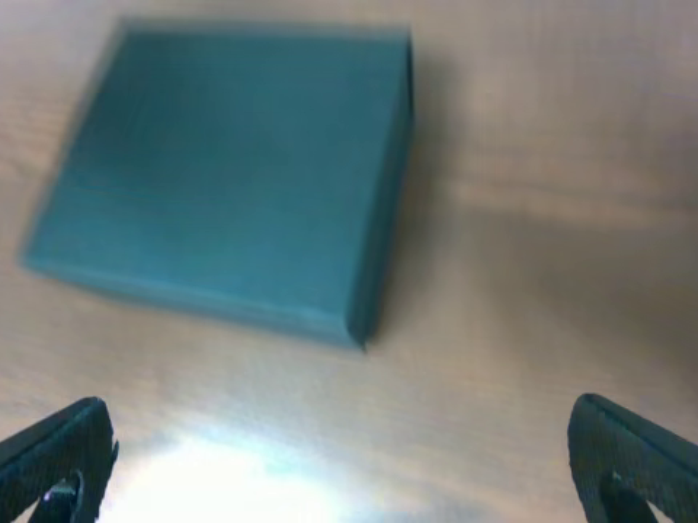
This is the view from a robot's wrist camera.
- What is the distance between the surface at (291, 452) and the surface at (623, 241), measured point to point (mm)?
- Approximately 246 mm.
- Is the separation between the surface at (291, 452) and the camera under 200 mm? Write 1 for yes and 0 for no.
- 0
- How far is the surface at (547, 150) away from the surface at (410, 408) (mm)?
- Approximately 198 mm.
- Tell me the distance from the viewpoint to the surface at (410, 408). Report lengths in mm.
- Approximately 288 mm.
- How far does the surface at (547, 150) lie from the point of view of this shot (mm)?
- Approximately 329 mm.
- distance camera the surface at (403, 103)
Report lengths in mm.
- Approximately 276 mm.
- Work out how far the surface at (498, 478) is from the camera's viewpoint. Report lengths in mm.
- Approximately 270 mm.
